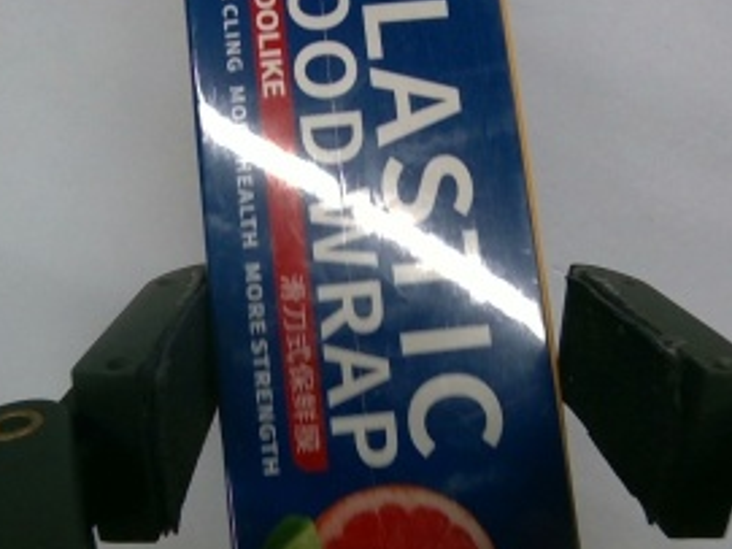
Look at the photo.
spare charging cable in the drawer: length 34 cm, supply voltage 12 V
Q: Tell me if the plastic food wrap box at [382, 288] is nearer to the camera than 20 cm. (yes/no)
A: yes
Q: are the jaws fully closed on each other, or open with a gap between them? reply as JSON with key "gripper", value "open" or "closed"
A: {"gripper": "open"}
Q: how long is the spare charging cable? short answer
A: 34 cm
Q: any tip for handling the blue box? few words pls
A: grip its sides gently, don't crush it
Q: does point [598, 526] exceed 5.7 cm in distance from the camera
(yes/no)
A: yes
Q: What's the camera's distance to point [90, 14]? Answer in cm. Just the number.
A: 14.8
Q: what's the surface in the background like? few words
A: plain, pale grey-white surface
